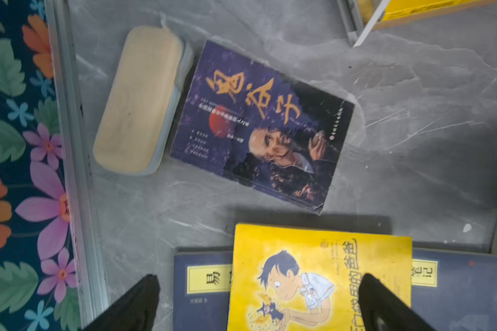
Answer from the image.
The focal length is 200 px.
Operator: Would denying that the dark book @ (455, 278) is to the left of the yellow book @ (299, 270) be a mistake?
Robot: No
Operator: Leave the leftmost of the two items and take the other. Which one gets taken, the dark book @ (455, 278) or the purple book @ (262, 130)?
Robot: The dark book
